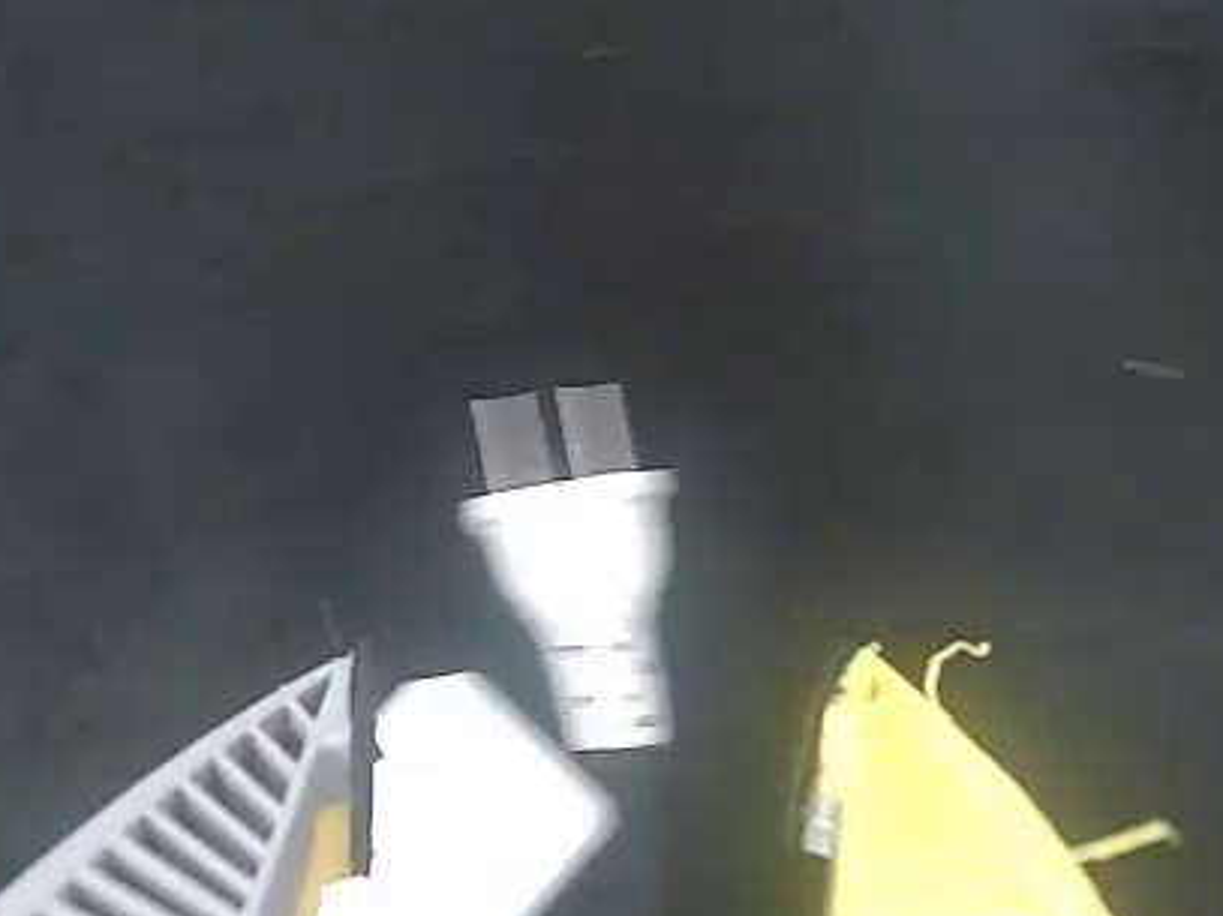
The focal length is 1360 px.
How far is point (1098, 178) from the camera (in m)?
0.24
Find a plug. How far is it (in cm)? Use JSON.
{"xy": [572, 569], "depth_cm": 20.9}
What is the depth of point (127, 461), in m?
0.21
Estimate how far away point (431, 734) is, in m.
0.20
